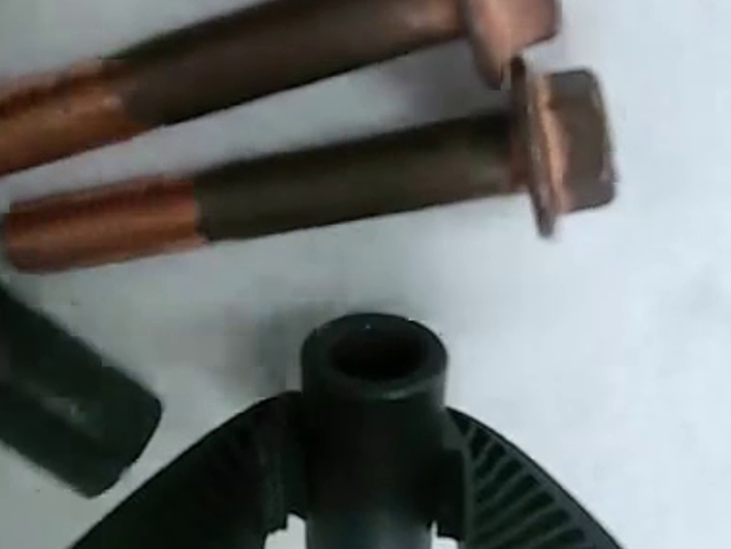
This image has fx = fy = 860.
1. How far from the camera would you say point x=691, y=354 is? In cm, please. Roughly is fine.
12
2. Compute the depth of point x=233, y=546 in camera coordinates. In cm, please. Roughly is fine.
10
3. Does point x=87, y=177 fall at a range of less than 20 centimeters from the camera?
Yes
